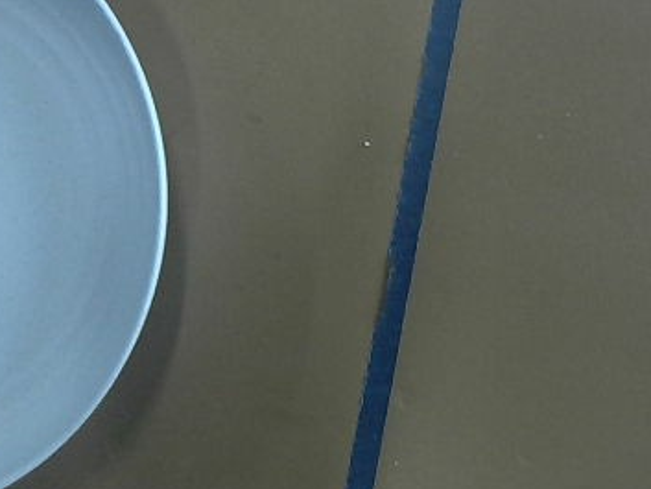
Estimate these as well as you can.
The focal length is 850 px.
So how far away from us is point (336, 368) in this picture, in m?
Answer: 0.317
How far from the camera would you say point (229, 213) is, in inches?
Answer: 12.7
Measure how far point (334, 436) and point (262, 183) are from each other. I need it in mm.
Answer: 97
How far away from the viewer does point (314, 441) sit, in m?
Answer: 0.319
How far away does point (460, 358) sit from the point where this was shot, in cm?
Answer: 31.0
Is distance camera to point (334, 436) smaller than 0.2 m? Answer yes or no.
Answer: No
